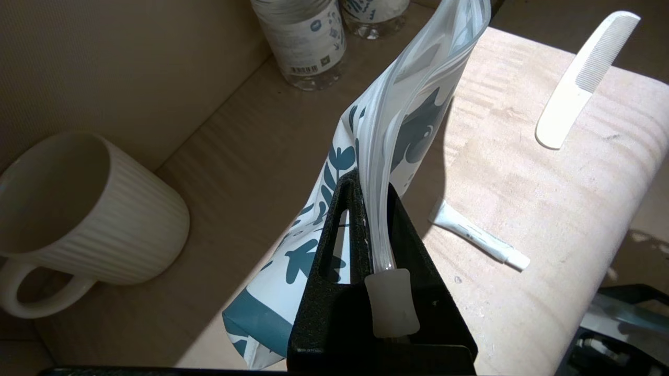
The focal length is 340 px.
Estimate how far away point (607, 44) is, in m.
0.294
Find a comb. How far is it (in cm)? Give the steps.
Pixel: (586, 78)
Edge pixels: (568, 67), (597, 85)
Size in the image = √((597 − 568)² + (85 − 67)²) = 34 px
True size ≈ 2.8 cm
Depth = focal length × true size / size in the image = 340 × 2.8 / 34 = 28.0 cm
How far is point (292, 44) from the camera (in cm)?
28.0
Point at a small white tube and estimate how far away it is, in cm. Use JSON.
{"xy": [478, 238], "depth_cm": 23.6}
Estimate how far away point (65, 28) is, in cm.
21.4
